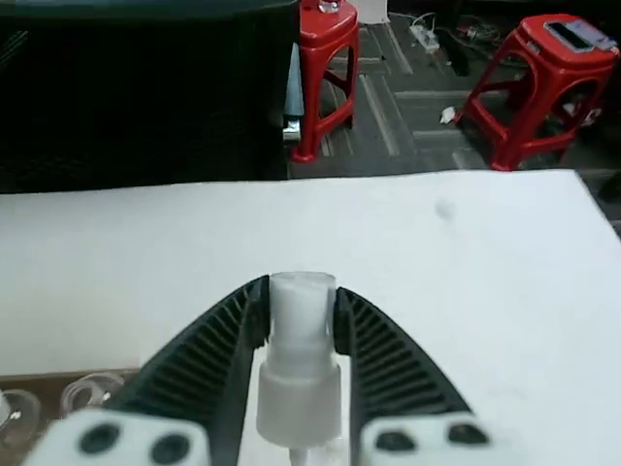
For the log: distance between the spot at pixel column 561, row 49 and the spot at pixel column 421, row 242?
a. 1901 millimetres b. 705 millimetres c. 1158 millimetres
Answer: c.
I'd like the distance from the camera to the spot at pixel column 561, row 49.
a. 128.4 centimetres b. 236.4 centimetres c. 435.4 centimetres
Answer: a.
